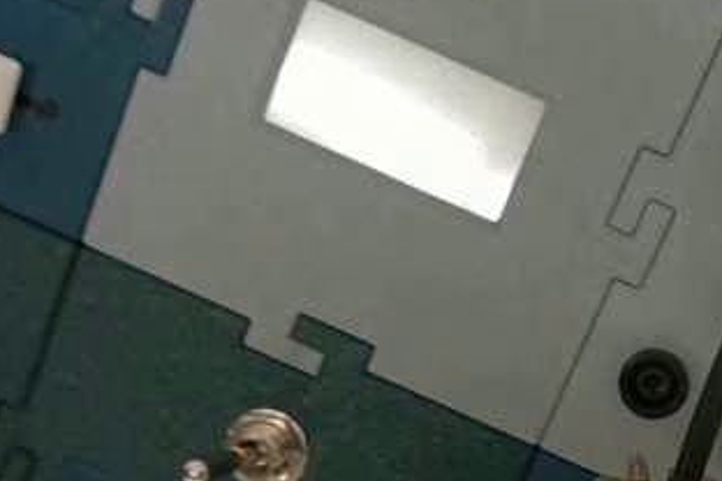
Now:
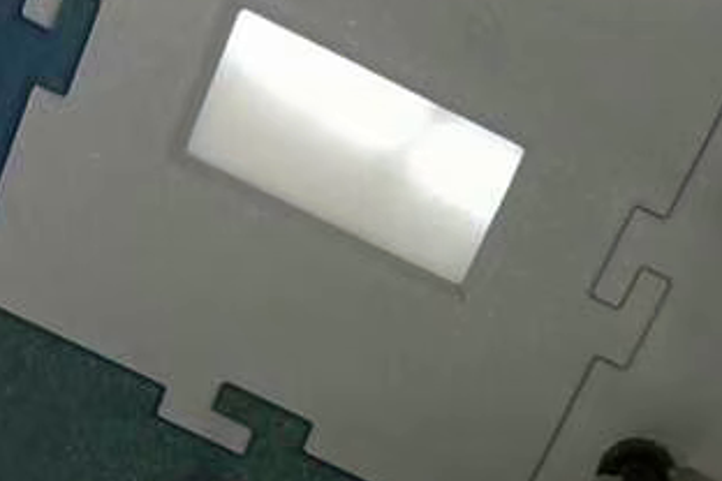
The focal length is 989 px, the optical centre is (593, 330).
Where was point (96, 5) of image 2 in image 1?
[190, 0]
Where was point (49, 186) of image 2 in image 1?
[154, 152]
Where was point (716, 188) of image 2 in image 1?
[709, 128]
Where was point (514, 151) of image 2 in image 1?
[538, 106]
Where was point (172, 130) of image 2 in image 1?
[253, 101]
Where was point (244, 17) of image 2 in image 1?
[311, 4]
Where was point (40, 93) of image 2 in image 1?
[146, 75]
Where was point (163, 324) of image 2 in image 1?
[248, 266]
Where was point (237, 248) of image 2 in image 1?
[308, 198]
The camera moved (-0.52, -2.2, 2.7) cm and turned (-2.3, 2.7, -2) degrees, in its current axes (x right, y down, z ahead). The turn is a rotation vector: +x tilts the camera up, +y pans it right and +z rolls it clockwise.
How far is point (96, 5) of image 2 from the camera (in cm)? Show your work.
In image 1: (190, 0)
Lens distortion: small
Corrected for the turn = (190, 0) rotated by (2.3, -2.7, 2) degrees = (141, -67)
Parallax in y = -67 - 5 = -72 px
Pixels from centre = -67 - 330 = -397 px
Depth = (focal length * move down - pixels from centre * move ahead) / parallax = (989 * (-2.2) - (-397) * 2.7) / (-72) = (-2175.8 - (-1071.9)) / (-72) = -1103.9 / (-72) = 15.3 cm
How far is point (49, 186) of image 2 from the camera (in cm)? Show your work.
In image 1: (154, 152)
Lens distortion: small
Corrected for the turn = (154, 152) rotated by (2.3, -2.7, 2) degrees = (100, 90)
Parallax in y = 90 - 186 = -96 px
Pixels from centre = 90 - 330 = -240 px
Depth = (focal length * move down - pixels from centre * move ahead) / parallax = (989 * (-2.2) - (-240) * 2.7) / (-96) = (-2175.8 - (-648)) / (-96) = -1527.8 / (-96) = 15.9 cm
